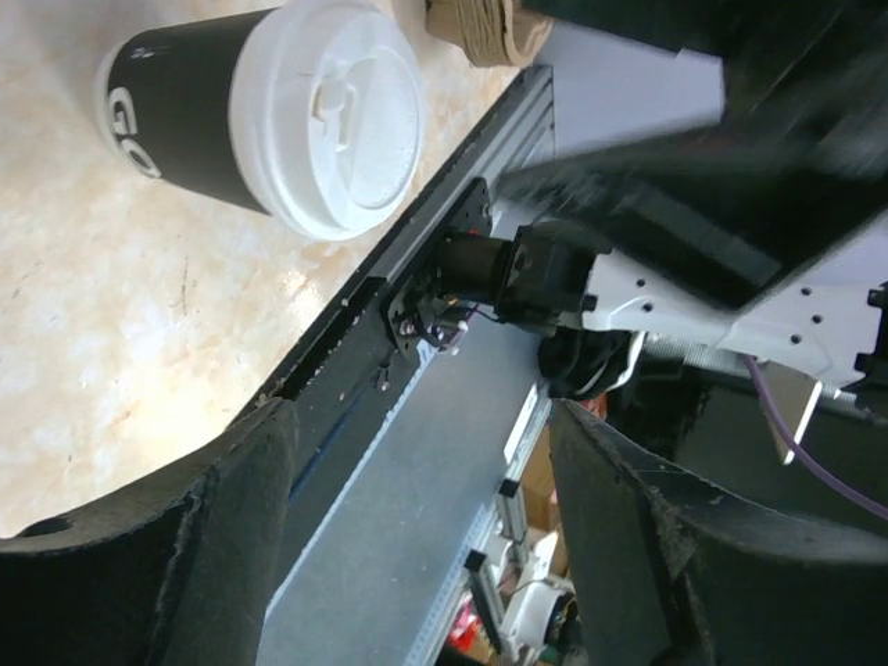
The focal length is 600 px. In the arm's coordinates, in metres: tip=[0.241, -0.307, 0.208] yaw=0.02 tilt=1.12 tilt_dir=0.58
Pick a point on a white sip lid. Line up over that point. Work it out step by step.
White sip lid: at (326, 83)
Going straight down, the gripper lands at: (2, 293)
Error right in the picture: about 0.055 m
Error up in the picture: about 0.077 m
Picture right, in the arm's axes = (cos(yaw), sin(yaw)) = (cos(0.02), sin(0.02)) = (1.000, 0.020)
Picture up, in the arm's axes = (-sin(yaw), cos(yaw)) = (-0.020, 1.000)
Move = error right * picture right + error up * picture up = 0.055 * (1.000, 0.020) + 0.077 * (-0.020, 1.000) = (0.053, 0.078) m
Target = tip + move = (0.241, -0.307) + (0.053, 0.078) = (0.294, -0.229) m
Length of the move = sqrt(0.053^2 + 0.078^2) = 0.094 m
Lined up before moving (within 0.02 m)? 0.094 >= 0.02, so no
